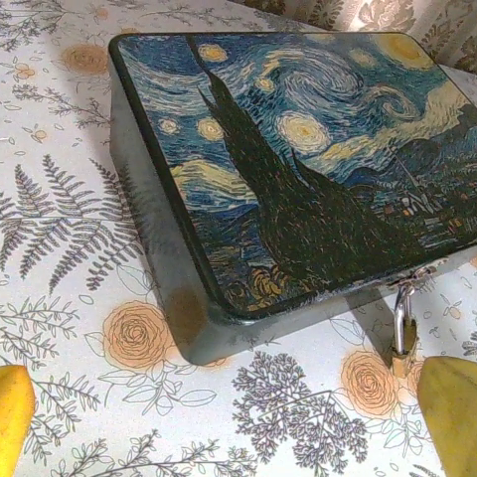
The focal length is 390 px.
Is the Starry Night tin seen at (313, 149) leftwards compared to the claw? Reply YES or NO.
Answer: NO
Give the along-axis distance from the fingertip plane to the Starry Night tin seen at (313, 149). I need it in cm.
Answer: 14.0
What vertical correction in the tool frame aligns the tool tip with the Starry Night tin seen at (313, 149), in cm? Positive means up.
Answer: 2.4
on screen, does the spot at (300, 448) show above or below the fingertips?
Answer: below
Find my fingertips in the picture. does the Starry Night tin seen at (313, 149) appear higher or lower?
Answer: higher
